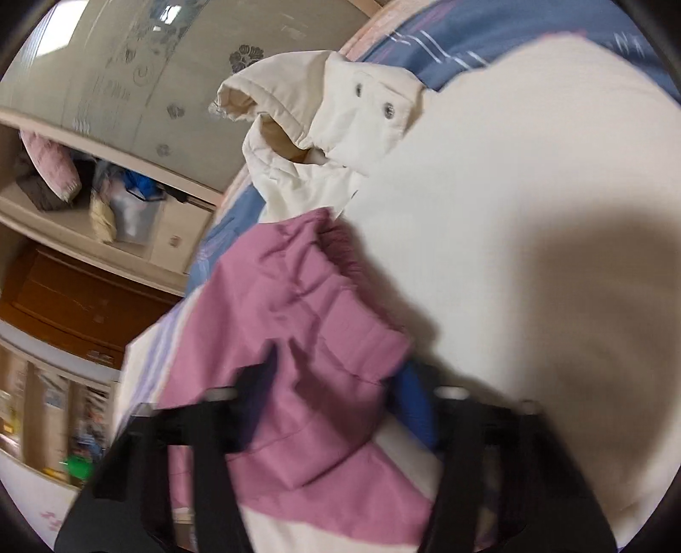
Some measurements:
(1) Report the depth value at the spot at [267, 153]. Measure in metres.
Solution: Roughly 0.249 metres from the viewpoint.
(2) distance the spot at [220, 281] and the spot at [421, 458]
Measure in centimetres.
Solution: I get 15.9 centimetres.
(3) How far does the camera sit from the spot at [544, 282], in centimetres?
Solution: It's roughly 6.6 centimetres from the lens.
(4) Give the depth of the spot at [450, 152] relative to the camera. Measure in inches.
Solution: The depth is 4.0 inches.
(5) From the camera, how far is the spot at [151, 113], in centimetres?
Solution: I'd estimate 51.3 centimetres.
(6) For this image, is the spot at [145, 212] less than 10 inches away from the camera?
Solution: No.
